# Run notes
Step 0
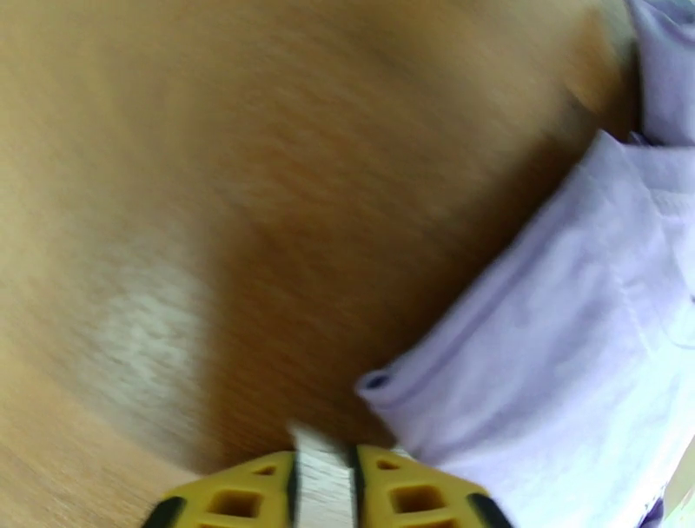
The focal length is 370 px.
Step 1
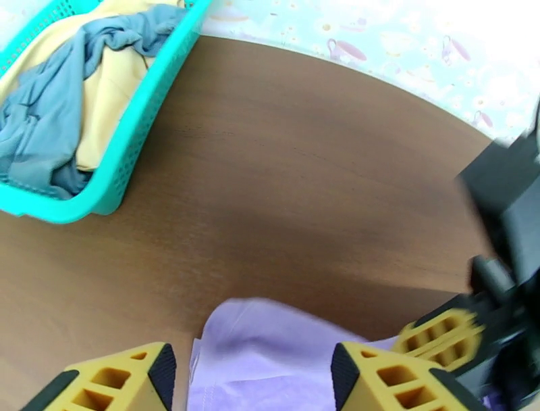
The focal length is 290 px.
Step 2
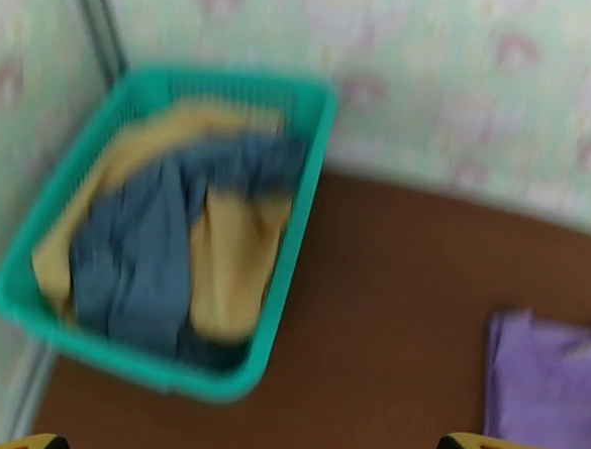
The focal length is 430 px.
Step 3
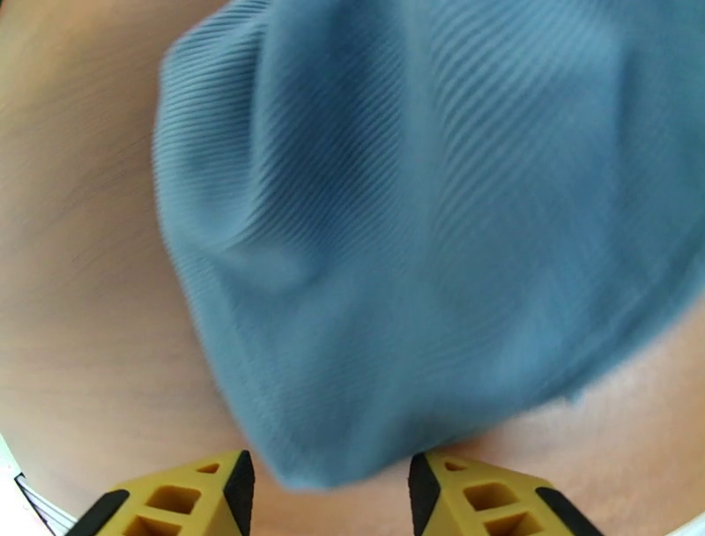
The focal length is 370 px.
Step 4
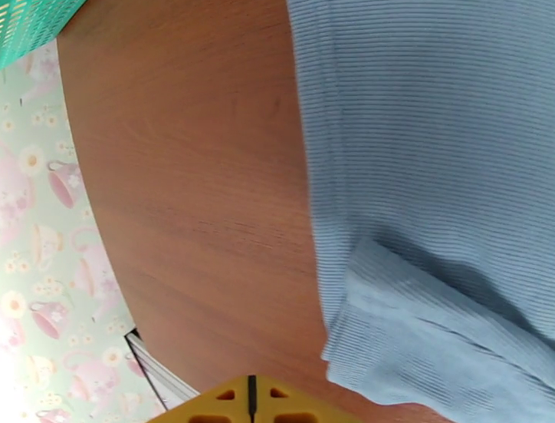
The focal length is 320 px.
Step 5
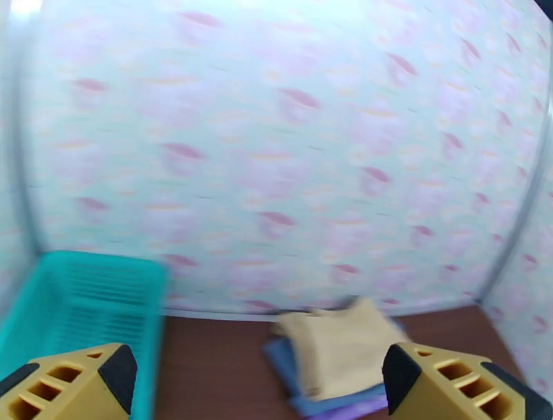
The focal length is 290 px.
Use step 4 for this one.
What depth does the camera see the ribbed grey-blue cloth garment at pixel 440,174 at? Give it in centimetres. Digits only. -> 9.7
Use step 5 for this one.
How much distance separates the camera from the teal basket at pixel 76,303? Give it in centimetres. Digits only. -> 45.2
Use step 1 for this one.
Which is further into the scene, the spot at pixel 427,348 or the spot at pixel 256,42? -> spot at pixel 256,42
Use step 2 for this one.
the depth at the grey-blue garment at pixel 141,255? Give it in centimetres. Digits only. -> 39.5
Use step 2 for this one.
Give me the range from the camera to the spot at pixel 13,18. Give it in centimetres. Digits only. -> 29.9
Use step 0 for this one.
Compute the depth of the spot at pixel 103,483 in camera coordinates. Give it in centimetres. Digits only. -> 7.9
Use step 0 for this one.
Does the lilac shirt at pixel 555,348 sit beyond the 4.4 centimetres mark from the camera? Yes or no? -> yes
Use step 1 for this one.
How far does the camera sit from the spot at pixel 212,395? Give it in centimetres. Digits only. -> 20.3
